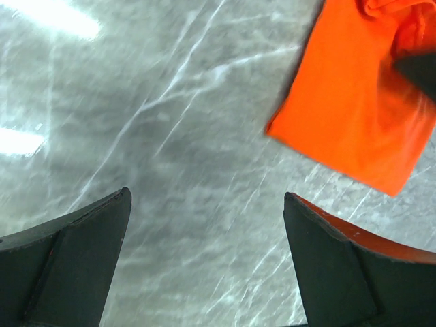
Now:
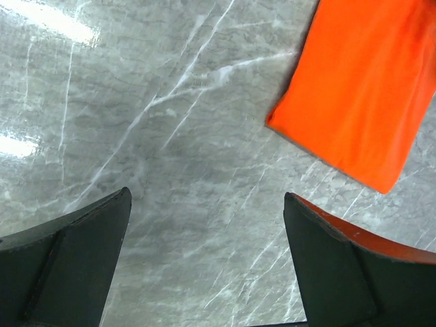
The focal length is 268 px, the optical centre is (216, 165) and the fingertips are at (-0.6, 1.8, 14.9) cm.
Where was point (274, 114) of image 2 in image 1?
[273, 124]
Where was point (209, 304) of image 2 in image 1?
[210, 310]
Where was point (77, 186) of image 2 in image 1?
[66, 198]
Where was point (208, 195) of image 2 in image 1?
[206, 201]
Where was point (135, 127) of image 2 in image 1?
[125, 134]
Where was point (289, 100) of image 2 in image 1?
[288, 109]
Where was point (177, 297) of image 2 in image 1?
[177, 304]
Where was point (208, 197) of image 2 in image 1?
[206, 203]
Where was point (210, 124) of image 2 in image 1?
[206, 127]
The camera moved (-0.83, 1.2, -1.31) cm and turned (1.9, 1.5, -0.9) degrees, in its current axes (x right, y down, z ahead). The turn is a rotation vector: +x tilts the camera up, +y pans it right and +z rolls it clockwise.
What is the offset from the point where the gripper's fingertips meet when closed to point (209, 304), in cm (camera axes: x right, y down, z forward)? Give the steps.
Match in image 1: (210, 310)
Lens distortion: small
Without the rotation = (210, 310) rotated by (-1.9, -1.5, 0.9) degrees = (200, 322)
Disparity in y = 322 - 304 = 18 px
Pixels from centre = 322 - 165 = 157 px
Depth = (focal length * move down - pixels from centre * move ahead) / disparity = (268 * 1.2 - 157 * (-1.31)) / 18 = (321.6 - (-205.67)) / 18 = 527.27 / 18 = 29.3 cm
Right of the camera ~ -0.8 cm
Down from the camera ~ 15.4 cm
Offset = (right, down, depth) - fingertips = (-0.8, 15.4, 29.3) - (-0.6, 1.8, 14.9) = (-0.2, 13.6, 14.4) cm
Between the fingers? no
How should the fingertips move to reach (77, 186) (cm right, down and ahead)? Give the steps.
Match in image 1: (66, 198)
Lens distortion: small
Without the rotation = (66, 198) rotated by (-1.9, -1.5, 0.9) degrees = (55, 205)
Disparity in x = 55 - 77 = -22 px
Pixels from centre = 55 - 216 = -161 px
Depth = (focal length * move right - pixels from centre * move ahead) / disparity = (268 * (-0.83) - (-161) * (-1.31)) / (-22) = (-222.44 - 210.91) / (-22) = -433.35 / (-22) = 19.7 cm
Right of the camera ~ -10.4 cm
Down from the camera ~ 1.6 cm
Offset = (right, down, depth) - fingertips = (-10.4, 1.6, 19.7) - (-0.6, 1.8, 14.9) = (-9.8, -0.2, 4.8) cm
Between the fingers? no
